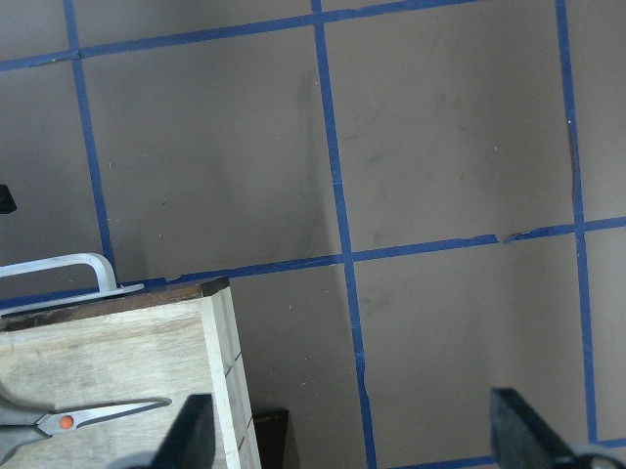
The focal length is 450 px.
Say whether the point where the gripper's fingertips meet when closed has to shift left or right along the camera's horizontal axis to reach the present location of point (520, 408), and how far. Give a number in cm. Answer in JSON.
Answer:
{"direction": "right", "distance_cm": 4.6}

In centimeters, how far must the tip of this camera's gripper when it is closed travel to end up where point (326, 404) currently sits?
34.4

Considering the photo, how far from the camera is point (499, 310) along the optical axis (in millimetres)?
472

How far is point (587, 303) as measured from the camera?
1.544 feet

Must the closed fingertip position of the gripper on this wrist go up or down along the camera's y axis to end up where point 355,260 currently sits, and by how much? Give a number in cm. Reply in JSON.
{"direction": "up", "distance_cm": 3.3}

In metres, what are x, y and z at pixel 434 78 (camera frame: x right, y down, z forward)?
(0.119, -0.156, 0.448)

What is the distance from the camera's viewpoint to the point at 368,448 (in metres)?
0.488

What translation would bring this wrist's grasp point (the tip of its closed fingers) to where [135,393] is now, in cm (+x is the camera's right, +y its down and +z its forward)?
(-15.4, 6.7, 19.8)

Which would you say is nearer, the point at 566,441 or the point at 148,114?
the point at 148,114

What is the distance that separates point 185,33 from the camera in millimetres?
444

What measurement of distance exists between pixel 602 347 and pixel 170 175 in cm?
48.2

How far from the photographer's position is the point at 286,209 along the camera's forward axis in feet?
1.514

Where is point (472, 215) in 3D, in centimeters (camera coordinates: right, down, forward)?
(16.1, -2.1, 46.2)

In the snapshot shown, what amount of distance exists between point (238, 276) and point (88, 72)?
250 mm

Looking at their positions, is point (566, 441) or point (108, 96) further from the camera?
point (566, 441)

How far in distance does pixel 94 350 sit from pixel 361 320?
25.1 cm

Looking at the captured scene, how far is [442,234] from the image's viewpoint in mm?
464

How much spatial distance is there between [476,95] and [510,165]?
0.078 metres

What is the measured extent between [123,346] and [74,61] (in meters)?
0.288

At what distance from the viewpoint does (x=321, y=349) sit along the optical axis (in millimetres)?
476

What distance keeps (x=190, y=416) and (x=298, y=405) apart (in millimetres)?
377

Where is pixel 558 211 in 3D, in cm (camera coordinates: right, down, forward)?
(24.9, -2.5, 46.1)

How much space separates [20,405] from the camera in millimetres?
359

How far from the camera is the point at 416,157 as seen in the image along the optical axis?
1.496 ft
